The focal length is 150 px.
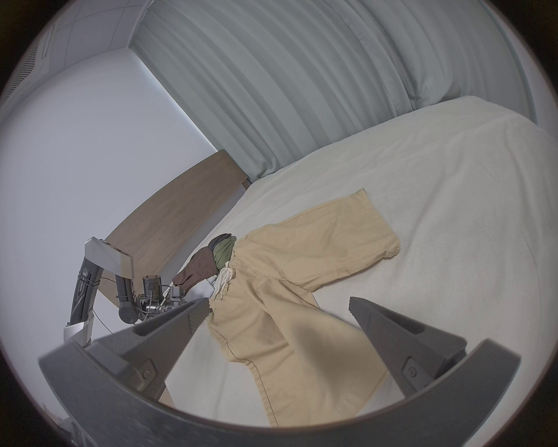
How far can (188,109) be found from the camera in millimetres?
1097

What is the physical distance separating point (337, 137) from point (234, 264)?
1073 mm

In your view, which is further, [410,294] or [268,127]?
[268,127]

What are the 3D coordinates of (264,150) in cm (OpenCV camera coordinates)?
(-12.4, -65.8, 126.6)

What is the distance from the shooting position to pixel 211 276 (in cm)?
50.3

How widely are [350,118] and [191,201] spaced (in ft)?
4.209

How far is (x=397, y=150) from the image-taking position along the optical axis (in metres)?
0.402

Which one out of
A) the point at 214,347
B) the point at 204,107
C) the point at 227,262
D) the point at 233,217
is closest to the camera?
the point at 214,347

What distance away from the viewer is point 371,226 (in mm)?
256

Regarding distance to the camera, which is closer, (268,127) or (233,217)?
(233,217)

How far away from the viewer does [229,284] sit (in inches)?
15.38

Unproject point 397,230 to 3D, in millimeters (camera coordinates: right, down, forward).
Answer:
(210, 11, 222)

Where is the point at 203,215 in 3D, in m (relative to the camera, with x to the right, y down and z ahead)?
(-0.583, -0.067, 1.107)

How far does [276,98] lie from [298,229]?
105.0 centimetres

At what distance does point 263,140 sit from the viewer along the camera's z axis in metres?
1.219

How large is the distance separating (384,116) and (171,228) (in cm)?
163.1

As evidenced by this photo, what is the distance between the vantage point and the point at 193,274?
20.49 inches

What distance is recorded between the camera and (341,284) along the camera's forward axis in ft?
0.738

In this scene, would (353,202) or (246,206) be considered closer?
(353,202)

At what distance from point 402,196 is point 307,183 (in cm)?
41.8

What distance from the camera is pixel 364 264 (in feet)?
0.668

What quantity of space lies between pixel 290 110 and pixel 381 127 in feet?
2.095

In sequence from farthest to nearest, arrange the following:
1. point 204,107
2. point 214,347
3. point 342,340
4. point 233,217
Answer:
point 204,107 → point 233,217 → point 214,347 → point 342,340
